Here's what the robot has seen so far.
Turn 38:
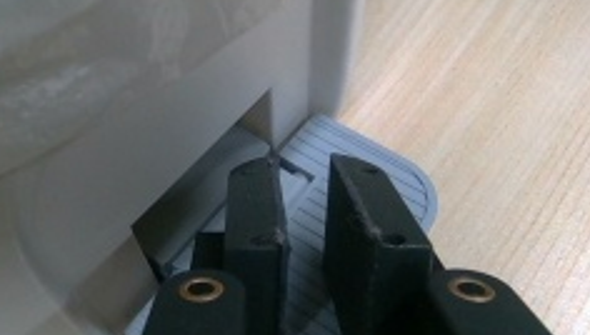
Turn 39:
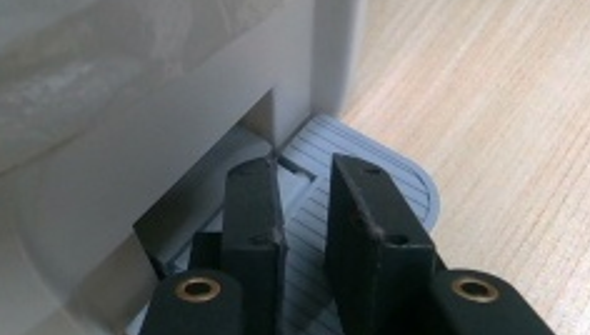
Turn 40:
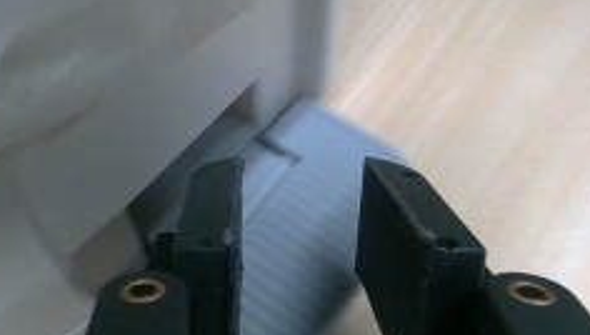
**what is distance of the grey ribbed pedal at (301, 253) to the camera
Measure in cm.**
The grey ribbed pedal at (301, 253) sits about 10.9 centimetres away.

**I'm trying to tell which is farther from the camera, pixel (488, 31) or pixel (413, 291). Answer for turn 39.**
Pixel (488, 31) is more distant.

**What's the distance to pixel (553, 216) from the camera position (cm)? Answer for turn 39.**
Depth: 12.9 centimetres.

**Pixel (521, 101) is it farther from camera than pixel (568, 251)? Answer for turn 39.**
yes

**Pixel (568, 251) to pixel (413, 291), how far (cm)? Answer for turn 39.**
Close to 6.9 centimetres.

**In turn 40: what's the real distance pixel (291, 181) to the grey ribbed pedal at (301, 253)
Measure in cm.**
1.8 centimetres or so.

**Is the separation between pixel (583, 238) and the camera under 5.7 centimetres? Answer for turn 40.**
no

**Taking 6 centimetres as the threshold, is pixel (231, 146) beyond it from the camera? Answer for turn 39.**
yes

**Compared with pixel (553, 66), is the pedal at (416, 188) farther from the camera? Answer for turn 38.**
no

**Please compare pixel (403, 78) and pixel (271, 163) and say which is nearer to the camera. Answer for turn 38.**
Should be pixel (271, 163).

